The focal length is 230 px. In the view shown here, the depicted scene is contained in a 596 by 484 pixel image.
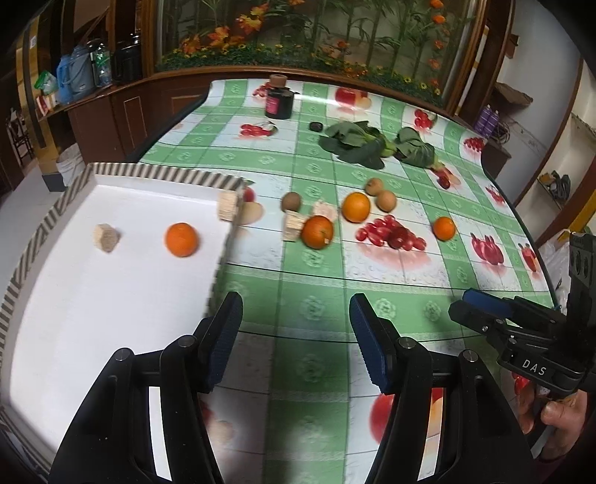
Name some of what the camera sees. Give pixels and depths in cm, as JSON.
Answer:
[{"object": "kiwi", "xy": [291, 201], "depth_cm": 23.8}, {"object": "green-and-white checked cloth", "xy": [298, 283], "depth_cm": 19.9}]

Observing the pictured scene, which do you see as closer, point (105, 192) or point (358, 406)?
point (358, 406)

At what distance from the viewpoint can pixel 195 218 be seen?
220 mm

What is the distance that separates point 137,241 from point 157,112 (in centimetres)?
130.1

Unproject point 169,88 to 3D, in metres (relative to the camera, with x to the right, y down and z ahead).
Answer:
(-0.694, -0.854, 0.905)

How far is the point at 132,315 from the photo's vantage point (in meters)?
0.15

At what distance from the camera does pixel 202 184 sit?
0.22m

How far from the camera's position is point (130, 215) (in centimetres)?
20.4

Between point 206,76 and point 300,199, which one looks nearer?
point 300,199

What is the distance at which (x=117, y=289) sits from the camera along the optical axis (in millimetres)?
155

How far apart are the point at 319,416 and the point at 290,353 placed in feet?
0.18

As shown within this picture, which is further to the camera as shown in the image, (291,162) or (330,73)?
(330,73)

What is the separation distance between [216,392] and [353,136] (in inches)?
15.06

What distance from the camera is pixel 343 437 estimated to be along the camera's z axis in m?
0.12

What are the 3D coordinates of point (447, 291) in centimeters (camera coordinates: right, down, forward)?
(17.2, 5.4, 21.4)

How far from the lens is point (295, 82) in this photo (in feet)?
1.46

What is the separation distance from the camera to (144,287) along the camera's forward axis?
0.537 feet

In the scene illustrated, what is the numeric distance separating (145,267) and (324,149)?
31.0cm
